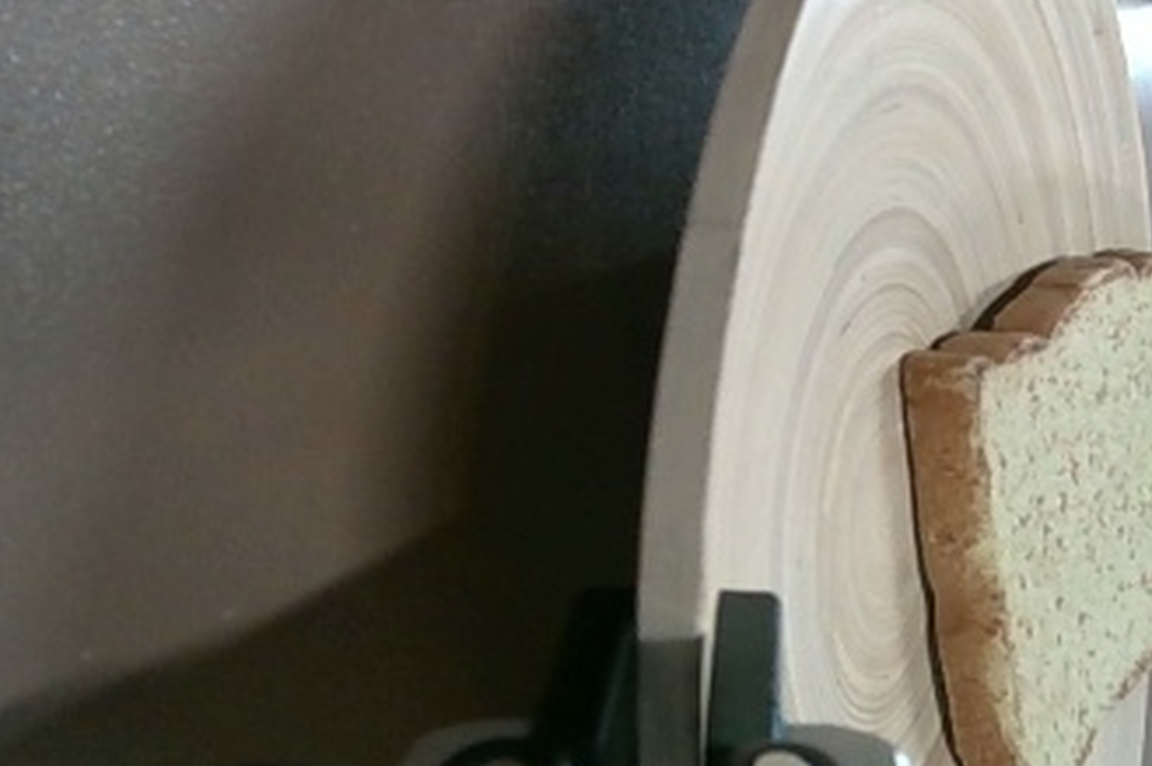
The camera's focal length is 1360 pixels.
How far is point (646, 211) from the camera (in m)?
0.242
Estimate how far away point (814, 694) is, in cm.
25.4
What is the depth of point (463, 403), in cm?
19.7
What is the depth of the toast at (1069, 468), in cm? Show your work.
Real span: about 11.8 cm
Edges: (1047, 263), (1099, 736)
Apparent span = sqrt((1099 - 1047)^2 + (736 - 263)^2) = 476 px
Depth = focal length * real span / apparent span = 1360 * 11.8 / 476 = 33.7 cm
